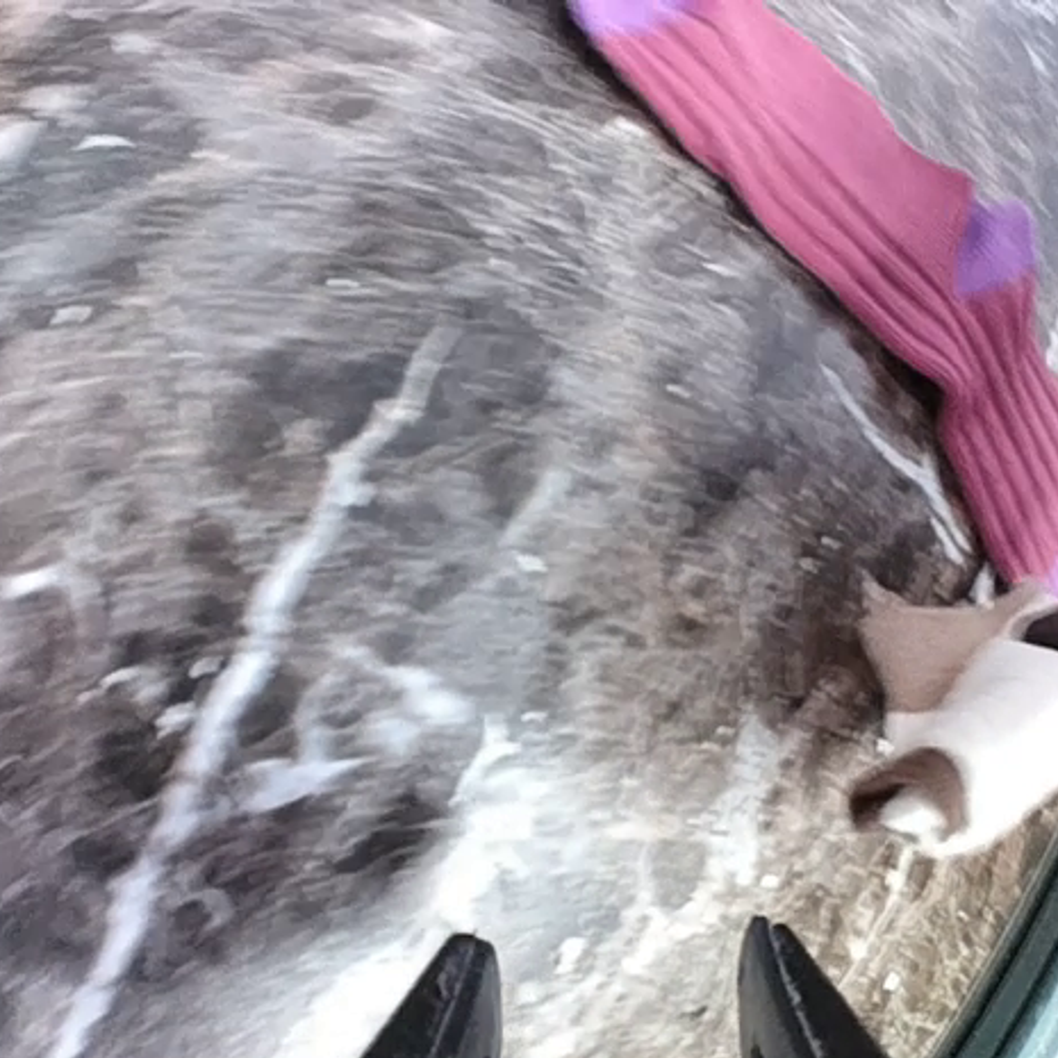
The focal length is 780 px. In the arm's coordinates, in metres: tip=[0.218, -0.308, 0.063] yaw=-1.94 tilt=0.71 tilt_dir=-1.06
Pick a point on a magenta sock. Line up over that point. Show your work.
Magenta sock: pixel (931, 267)
Spot straight below the gripper: (479, 858)
Offset right in the picture ≈ 0.132 m
Offset up in the picture ≈ 0.144 m
Picture right, in the arm's axes = (cos(yaw), sin(yaw)) = (cos(-1.94), sin(-1.94)) = (-0.361, -0.933)
Picture up, in the arm's axes = (-sin(yaw), cos(yaw)) = (0.933, -0.361)
Move = offset right × picture right + offset up × picture up = 0.132 × (-0.361, -0.933) + 0.144 × (0.933, -0.361) = (0.087, -0.175) m
Goal = tip + move = (0.218, -0.308) + (0.087, -0.175) = (0.305, -0.483) m
Distance to move = √(0.087² + (-0.175)²) = 0.195 m
Lined up before the move (within 0.02 m)? 0.195 ≥ 0.02, so no
